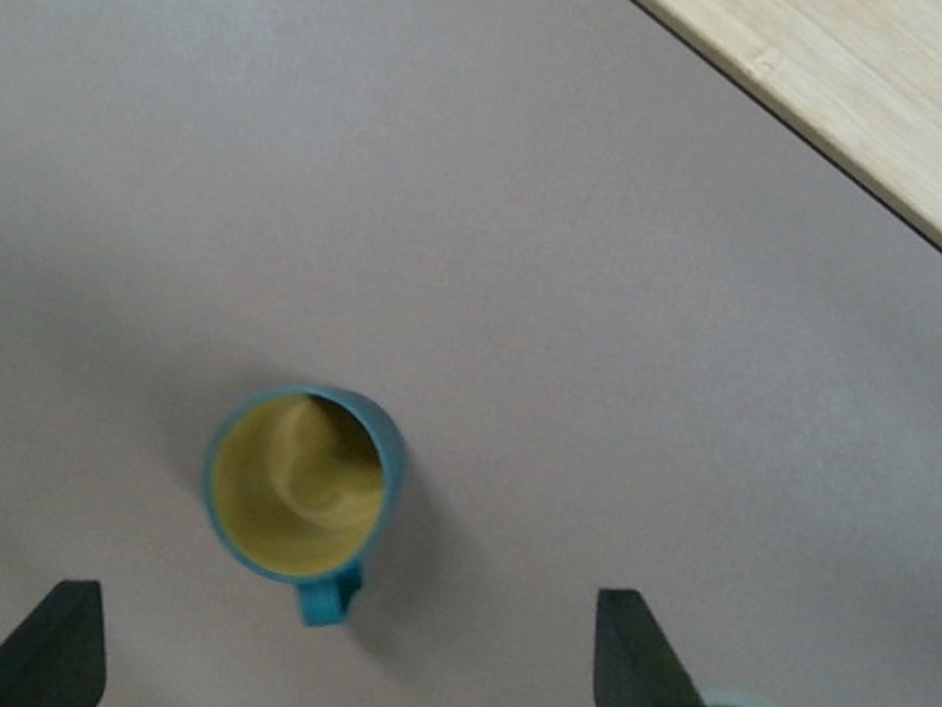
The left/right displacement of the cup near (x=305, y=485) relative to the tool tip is 4.1 centimeters to the left.
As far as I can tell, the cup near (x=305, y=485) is 43.3 centimeters from the camera.
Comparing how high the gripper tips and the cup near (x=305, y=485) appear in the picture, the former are lower.
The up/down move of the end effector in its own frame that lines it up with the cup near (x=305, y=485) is 4.8 centimeters down.
